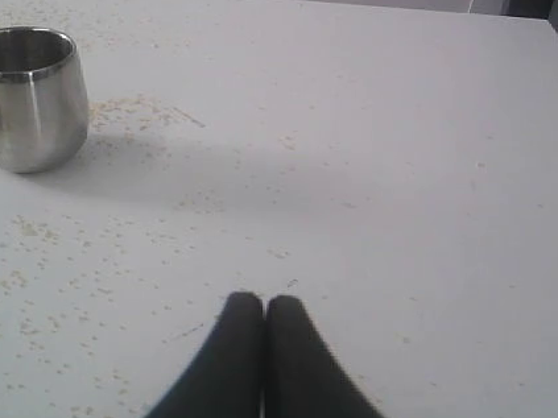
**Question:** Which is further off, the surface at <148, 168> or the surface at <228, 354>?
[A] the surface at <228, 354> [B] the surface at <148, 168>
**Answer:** B

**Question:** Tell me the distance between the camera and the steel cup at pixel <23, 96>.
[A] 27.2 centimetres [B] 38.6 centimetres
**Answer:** B

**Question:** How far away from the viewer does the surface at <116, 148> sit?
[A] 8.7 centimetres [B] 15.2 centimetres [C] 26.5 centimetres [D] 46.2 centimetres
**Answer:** D

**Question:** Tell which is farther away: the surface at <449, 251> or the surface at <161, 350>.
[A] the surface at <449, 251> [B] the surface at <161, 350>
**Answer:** A

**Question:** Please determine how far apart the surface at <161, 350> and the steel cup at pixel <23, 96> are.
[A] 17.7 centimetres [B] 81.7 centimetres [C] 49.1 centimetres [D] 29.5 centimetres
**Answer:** A

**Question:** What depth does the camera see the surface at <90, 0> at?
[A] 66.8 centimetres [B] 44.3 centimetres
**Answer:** A

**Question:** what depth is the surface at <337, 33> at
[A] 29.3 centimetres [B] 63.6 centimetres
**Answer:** B

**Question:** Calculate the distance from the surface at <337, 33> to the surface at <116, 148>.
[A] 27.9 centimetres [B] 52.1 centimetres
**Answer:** A

